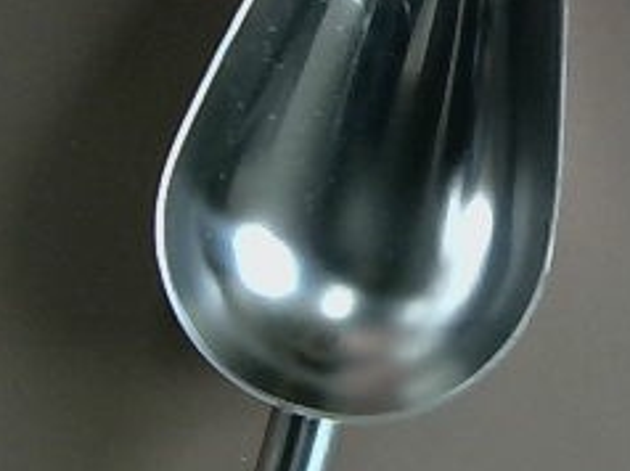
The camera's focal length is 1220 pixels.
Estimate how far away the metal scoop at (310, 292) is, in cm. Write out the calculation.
Real span ≈ 8.8 cm
Opposite edges: (157, 221), (481, 372)
Span in pixels = sqrt((481 - 157)^2 + (372 - 221)^2) = 357 px
Depth = focal length * real span / span in pixels = 1220 * 8.8 / 357 = 30.1 cm
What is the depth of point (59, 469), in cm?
34.5
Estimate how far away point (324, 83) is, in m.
0.33
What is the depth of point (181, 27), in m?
0.34
